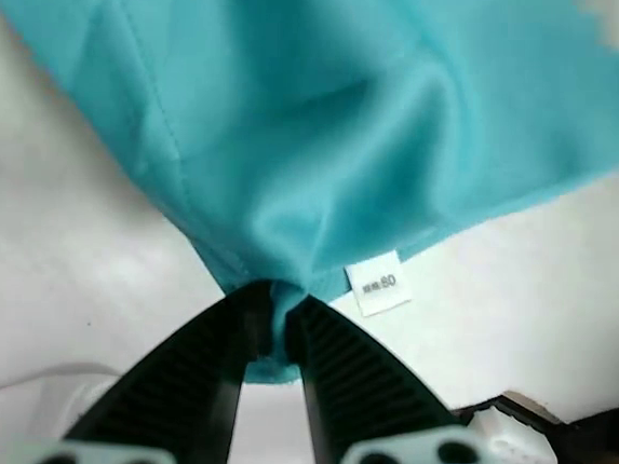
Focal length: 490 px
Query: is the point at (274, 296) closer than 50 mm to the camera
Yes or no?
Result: No.
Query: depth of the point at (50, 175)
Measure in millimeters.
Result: 149 mm.
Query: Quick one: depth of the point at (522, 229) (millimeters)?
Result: 181 mm.
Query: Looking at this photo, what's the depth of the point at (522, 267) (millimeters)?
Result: 192 mm.
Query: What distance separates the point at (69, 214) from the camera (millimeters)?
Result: 157 mm.
